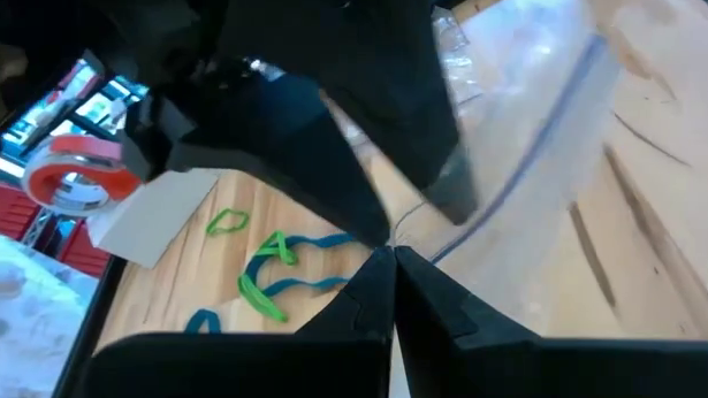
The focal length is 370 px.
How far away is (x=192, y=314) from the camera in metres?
0.416

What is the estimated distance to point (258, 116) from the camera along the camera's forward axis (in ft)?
0.415

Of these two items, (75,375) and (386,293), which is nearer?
(386,293)

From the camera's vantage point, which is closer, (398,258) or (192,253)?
(398,258)

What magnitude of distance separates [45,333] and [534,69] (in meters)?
1.483

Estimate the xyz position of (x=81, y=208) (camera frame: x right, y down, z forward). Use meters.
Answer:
(-0.360, 0.013, 0.493)

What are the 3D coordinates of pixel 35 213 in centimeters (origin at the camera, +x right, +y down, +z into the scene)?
(-111.9, 5.1, 131.2)

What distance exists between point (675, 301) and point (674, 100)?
13.5 cm

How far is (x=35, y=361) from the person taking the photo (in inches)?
44.67

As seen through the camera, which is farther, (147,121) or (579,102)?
(579,102)

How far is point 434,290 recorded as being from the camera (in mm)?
76

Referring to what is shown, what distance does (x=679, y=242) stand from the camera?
0.652 feet

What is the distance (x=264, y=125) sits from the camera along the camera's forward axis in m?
0.126

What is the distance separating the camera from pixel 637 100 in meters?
0.252

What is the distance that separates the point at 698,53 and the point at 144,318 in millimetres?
597

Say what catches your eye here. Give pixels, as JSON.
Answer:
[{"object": "clear bag", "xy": [531, 115]}]

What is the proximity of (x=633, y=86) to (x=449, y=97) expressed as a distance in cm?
24.5

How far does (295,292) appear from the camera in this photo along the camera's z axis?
34.4 centimetres
